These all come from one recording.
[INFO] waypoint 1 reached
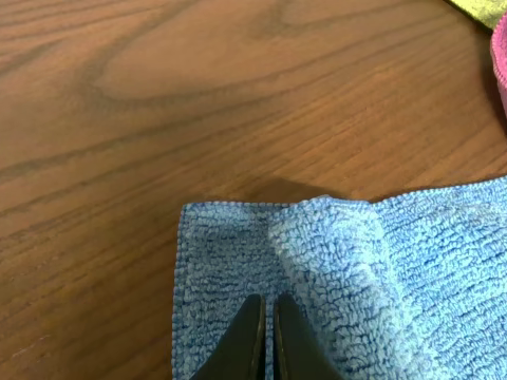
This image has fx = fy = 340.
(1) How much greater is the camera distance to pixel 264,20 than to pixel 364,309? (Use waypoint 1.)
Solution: 0.10 metres
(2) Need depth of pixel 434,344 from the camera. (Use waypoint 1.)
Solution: 0.11 metres
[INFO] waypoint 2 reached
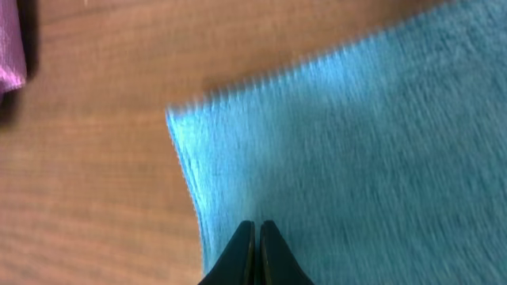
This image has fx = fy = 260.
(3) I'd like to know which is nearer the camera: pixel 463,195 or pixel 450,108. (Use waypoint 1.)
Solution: Pixel 463,195
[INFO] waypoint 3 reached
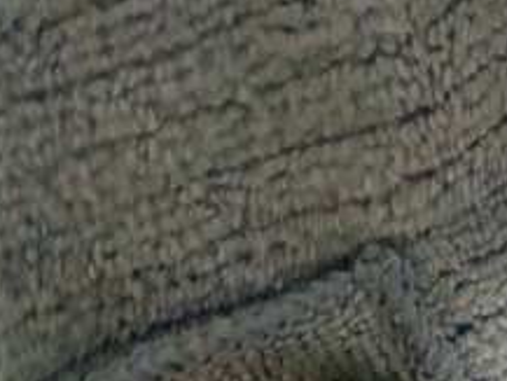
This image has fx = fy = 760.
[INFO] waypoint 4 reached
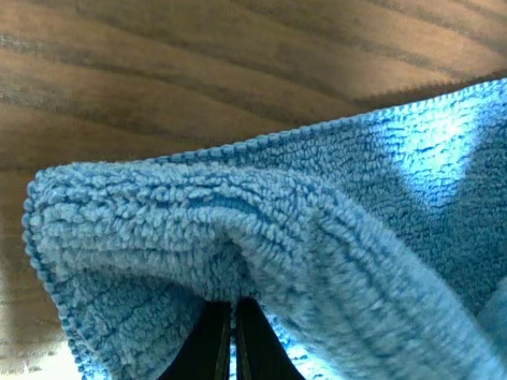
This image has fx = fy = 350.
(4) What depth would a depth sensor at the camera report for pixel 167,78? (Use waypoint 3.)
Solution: 0.09 metres
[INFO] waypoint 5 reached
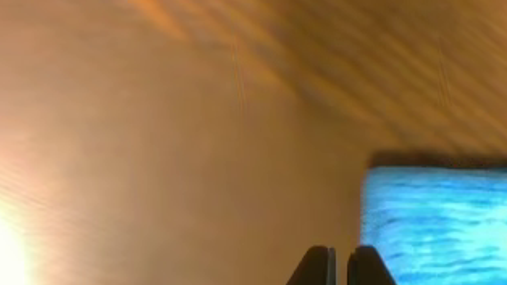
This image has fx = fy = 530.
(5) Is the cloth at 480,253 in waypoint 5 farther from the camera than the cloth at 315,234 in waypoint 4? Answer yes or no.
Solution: Yes
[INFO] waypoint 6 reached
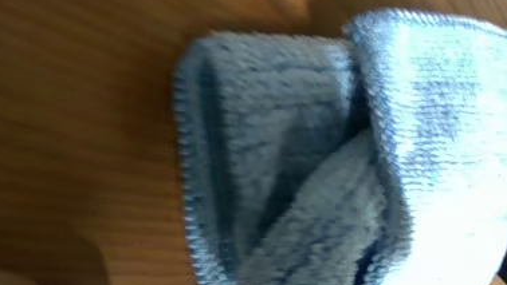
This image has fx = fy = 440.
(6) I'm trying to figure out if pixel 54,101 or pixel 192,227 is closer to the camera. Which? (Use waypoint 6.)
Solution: Pixel 54,101
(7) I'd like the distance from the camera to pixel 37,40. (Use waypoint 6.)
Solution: 0.09 metres
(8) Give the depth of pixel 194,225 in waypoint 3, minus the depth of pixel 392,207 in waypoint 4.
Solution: -0.03 metres
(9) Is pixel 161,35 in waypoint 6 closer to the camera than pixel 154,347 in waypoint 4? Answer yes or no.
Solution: No
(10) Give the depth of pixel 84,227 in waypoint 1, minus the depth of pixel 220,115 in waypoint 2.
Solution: 0.03 metres
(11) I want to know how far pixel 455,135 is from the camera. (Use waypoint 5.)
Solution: 0.34 metres
